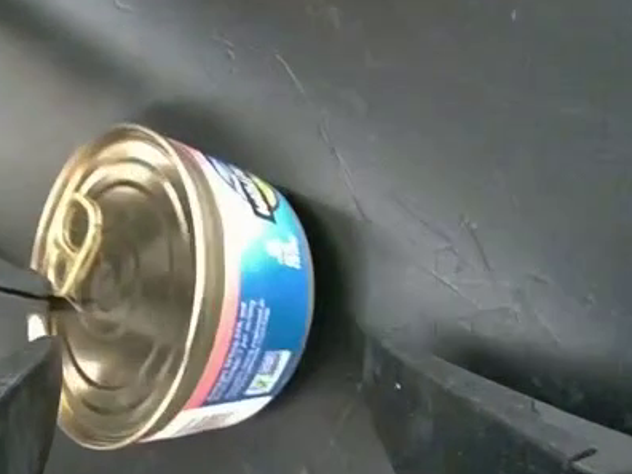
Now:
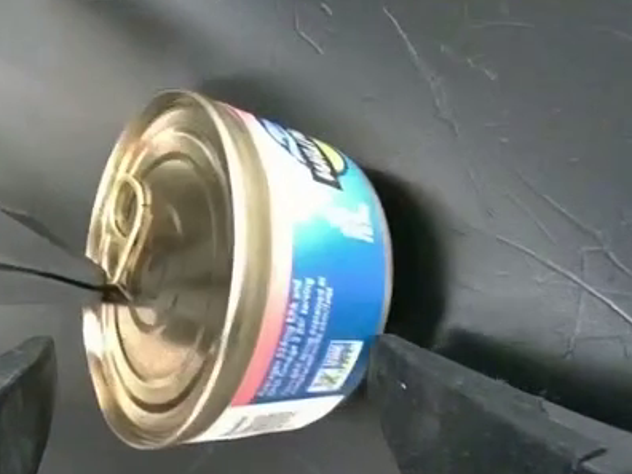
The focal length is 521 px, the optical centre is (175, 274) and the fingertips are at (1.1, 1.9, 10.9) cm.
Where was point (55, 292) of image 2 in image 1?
[4, 305]
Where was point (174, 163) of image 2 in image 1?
[127, 189]
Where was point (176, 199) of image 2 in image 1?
[129, 220]
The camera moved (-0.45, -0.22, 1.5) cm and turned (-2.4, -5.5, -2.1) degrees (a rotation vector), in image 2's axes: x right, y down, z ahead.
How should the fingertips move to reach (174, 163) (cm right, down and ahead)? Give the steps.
Match in image 1: (127, 189)
Lens distortion: small
Without the rotation = (127, 189) rotated by (2.4, 5.5, 2.1) degrees = (181, 166)
Parallax in x = 181 - 174 = 7 px, too small to triangulate
Estimated depth ≈ 13.4 cm
Right of the camera = (x - centre x) * depth / focal length = (174 - 175) * 13.4 / 521 = 0.0 cm
Down from the camera = (y - centre y) * depth / focal length = (163 - 274) * 13.4 / 521 = -2.9 cm
Offset = (right, down, depth) - fingertips = (0.0, -2.9, 13.4) - (1.1, 1.9, 10.9) = (-1.1, -4.8, 2.5) cm
Would closing now pinch that exact spot? no
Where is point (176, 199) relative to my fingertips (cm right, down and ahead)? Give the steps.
Match in image 1: (129, 220)
Lens distortion: small
Without the rotation = (129, 220) rotated by (2.4, 5.5, 2.1) degrees = (181, 197)
Parallax in x = 181 - 176 = 5 px, too small to triangulate
Estimated depth ≈ 13.2 cm
Right of the camera = (x - centre x) * depth / focal length = (176 - 175) * 13.2 / 521 = 0.0 cm
Down from the camera = (y - centre y) * depth / focal length = (199 - 274) * 13.2 / 521 = -1.9 cm
Offset = (right, down, depth) - fingertips = (0.0, -1.9, 13.2) - (1.1, 1.9, 10.9) = (-1.1, -3.8, 2.3) cm
Would closing now pinch that exact spot? no
